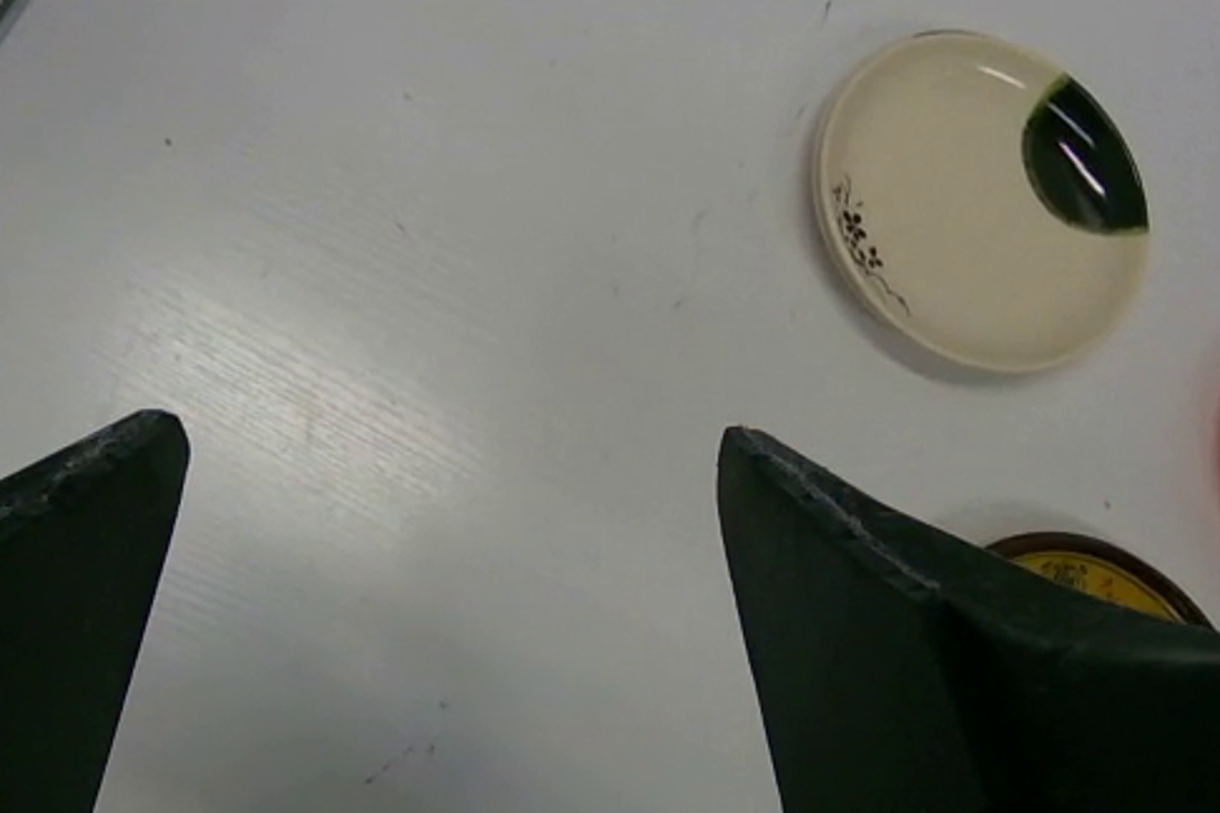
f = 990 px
The real-world width of the cream plate at (977, 186) is close to 15.7 cm.
The z-distance from the camera to the cream plate at (977, 186) is 42.8 cm.
